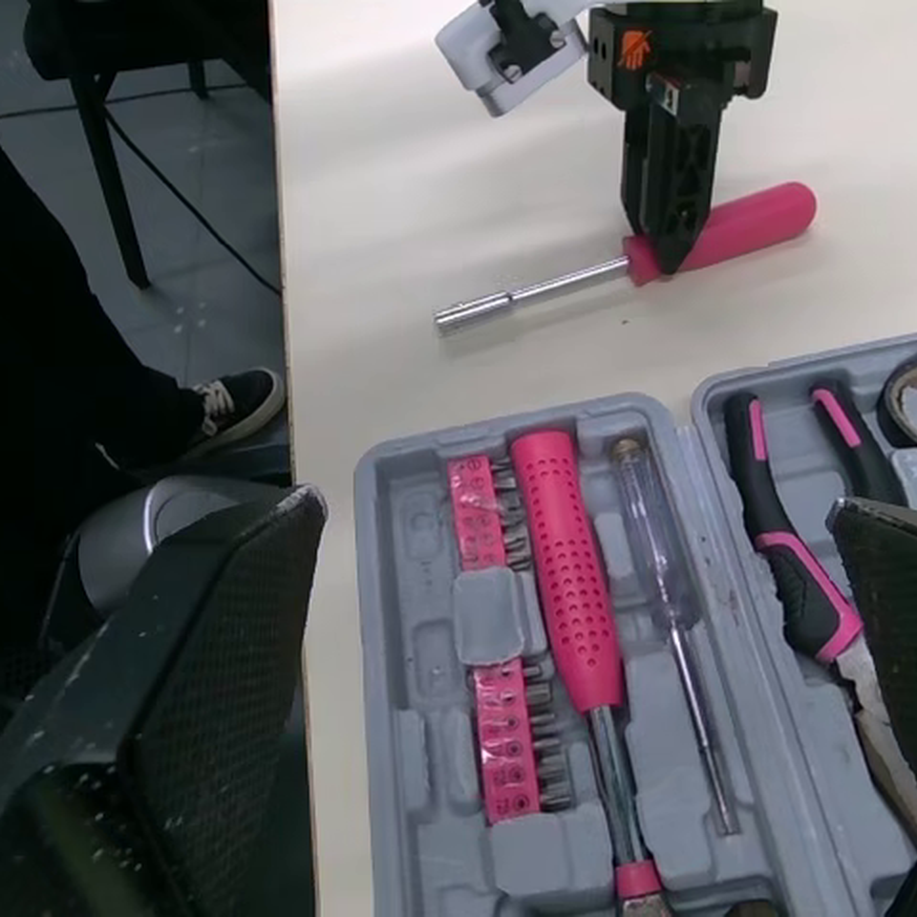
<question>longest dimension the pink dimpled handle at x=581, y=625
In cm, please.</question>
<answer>9.6</answer>
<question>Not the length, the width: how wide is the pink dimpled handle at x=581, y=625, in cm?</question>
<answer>2.0</answer>
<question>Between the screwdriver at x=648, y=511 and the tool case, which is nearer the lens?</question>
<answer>tool case</answer>
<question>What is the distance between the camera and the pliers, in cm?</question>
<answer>22.5</answer>
